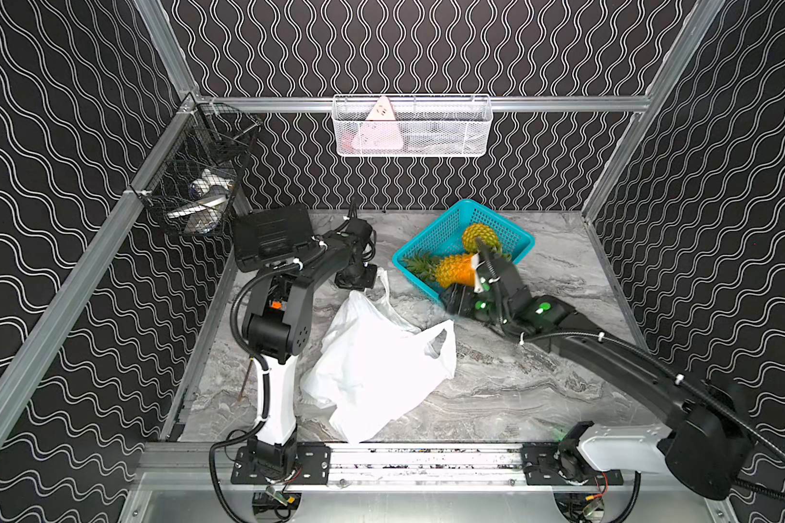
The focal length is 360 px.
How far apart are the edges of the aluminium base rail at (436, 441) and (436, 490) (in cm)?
9.1
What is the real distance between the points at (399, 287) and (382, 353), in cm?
26.8
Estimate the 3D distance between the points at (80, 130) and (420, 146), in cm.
67.3
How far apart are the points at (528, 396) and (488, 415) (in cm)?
11.1
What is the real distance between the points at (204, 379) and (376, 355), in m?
0.44
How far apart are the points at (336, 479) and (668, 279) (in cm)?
89.8
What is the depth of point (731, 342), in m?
0.71
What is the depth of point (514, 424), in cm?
81.6
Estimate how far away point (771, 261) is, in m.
0.63
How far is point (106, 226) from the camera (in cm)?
66.1
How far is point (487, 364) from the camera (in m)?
0.90
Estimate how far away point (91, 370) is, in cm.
64.1
